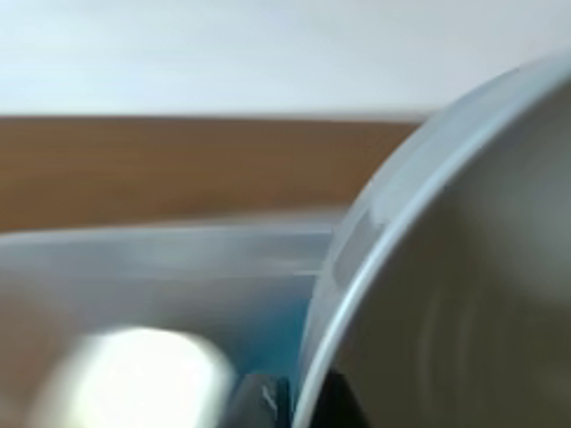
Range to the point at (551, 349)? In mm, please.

137mm

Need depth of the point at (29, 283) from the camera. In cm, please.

51.3cm

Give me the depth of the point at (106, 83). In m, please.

0.687m

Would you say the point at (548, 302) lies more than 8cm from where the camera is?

yep

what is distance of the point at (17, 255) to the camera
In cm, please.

49.8cm

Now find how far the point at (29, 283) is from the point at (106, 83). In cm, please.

23.9cm

